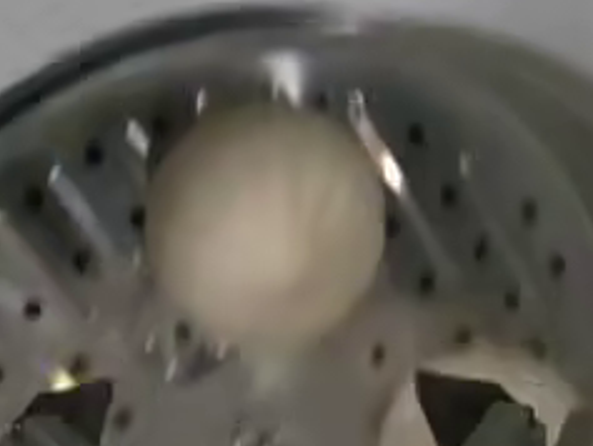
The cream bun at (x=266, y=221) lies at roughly 22.7cm from the camera.
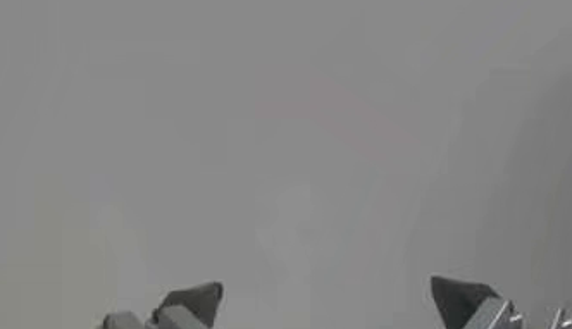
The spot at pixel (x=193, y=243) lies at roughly 59.5cm from the camera.
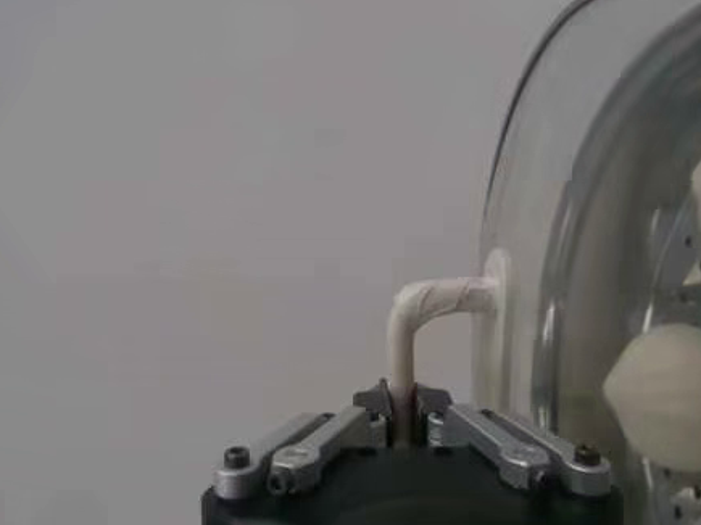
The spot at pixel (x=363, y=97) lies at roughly 53.9cm from the camera.
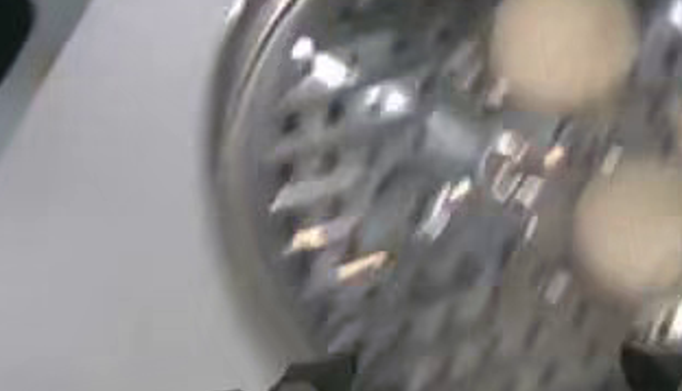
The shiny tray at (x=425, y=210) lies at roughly 37.4cm from the camera.
